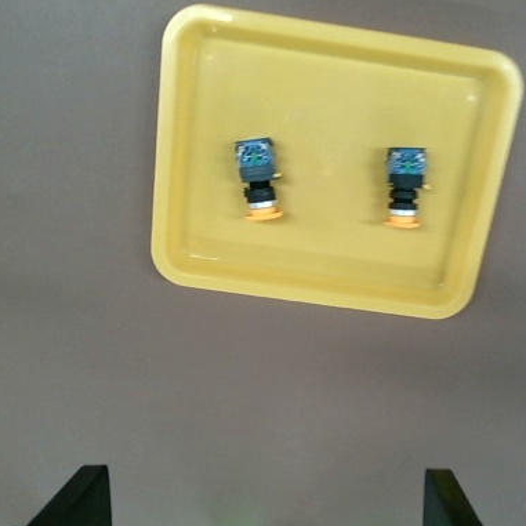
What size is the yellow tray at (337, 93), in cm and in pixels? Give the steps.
Physical size ≈ 33.3 cm
Edge pixels: (157, 140), (499, 187)
Size in the image = √((499 - 157)² + (187 - 140)²) = 345 px
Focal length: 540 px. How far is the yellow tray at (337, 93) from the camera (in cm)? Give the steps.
Distance from the camera = focal length · physical size / size in the image = 540 · 33.3 / 345 = 52.1 cm
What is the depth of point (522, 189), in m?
0.549
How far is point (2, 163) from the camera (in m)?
0.539
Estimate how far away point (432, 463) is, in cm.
65.4
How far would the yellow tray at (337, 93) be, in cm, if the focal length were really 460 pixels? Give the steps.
Distance from the camera = focal length · physical size / size in the image = 460 · 33.3 / 345 = 44.4 cm
